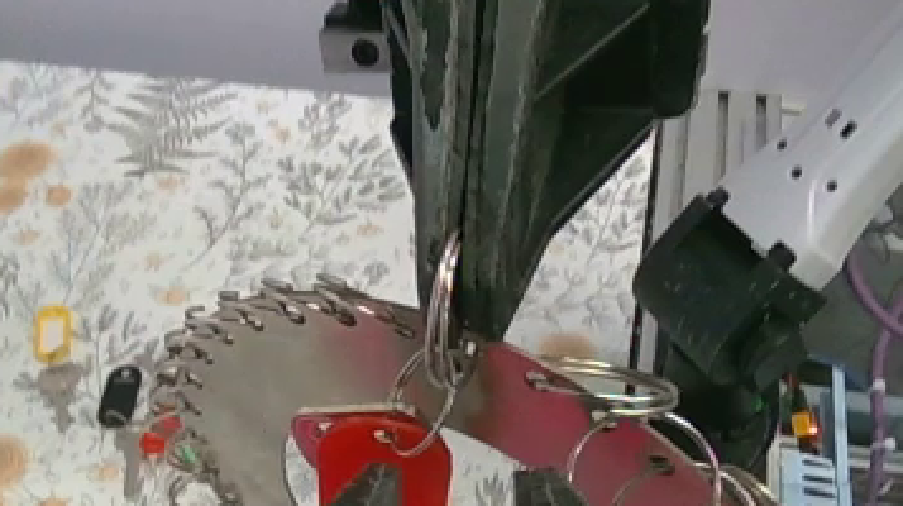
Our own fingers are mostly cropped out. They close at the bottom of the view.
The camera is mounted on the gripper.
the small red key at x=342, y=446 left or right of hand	left
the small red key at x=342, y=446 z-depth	5.8 in
